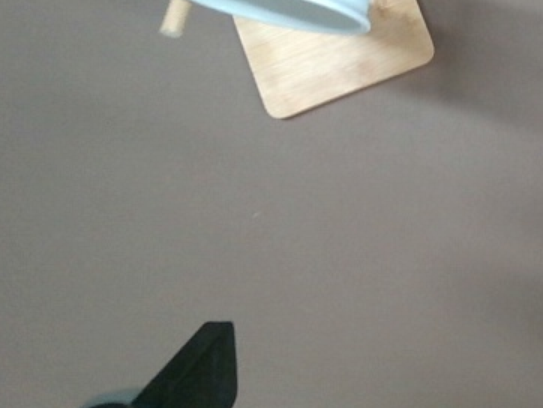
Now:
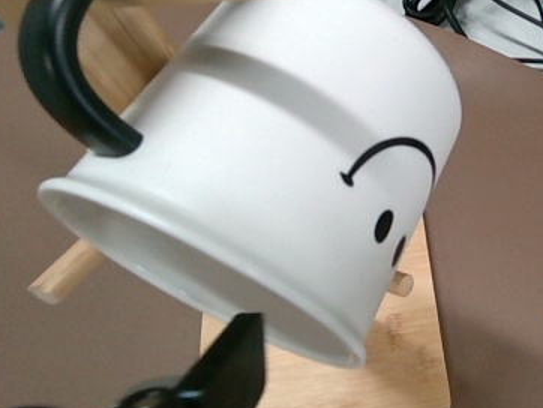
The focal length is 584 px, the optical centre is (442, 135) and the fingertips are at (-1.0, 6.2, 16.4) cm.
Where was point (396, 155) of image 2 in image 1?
out of view
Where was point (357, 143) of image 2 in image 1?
out of view
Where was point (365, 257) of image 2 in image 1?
out of view
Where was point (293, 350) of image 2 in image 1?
[323, 31]
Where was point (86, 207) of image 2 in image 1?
out of view
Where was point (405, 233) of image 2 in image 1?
out of view
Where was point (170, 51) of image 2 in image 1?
out of view
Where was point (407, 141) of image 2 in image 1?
out of view
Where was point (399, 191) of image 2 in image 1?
out of view
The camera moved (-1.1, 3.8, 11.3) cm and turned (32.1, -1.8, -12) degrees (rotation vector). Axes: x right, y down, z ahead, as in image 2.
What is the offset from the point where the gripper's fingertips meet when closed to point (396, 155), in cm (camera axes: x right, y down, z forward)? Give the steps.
In image 1: out of view, so can't triangulate
Estimated depth ≈ 15.3 cm
Right of the camera = (x - centre x) × depth / focal length = (396 - 442) × 15.3 / 584 = -1.2 cm
Down from the camera = (y - centre y) × depth / focal length = (155 - 135) × 15.3 / 584 = 0.5 cm
Offset = (right, down, depth) - fingertips = (-1.2, 0.5, 15.3) - (-1.0, 6.2, 16.4) = (-0.2, -5.7, -1.1) cm
Would the fingertips close on that exact spot? no
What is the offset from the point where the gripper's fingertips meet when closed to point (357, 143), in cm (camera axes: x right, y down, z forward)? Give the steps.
In image 1: out of view, so can't triangulate
Estimated depth ≈ 14.5 cm
Right of the camera = (x - centre x) × depth / focal length = (357 - 442) × 14.5 / 584 = -2.1 cm
Down from the camera = (y - centre y) × depth / focal length = (143 - 135) × 14.5 / 584 = 0.2 cm
Offset = (right, down, depth) - fingertips = (-2.1, 0.2, 14.5) - (-1.0, 6.2, 16.4) = (-1.1, -6.0, -1.9) cm
Would the fingertips close on that exact spot? no
